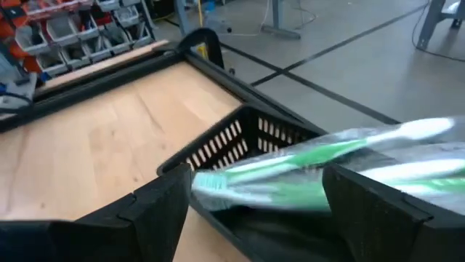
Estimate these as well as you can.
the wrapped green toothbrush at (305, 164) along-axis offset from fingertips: 0.056 m.
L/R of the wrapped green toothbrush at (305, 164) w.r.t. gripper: Right.
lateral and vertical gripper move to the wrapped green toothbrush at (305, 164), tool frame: Right by 0.041 m, down by 0.025 m.
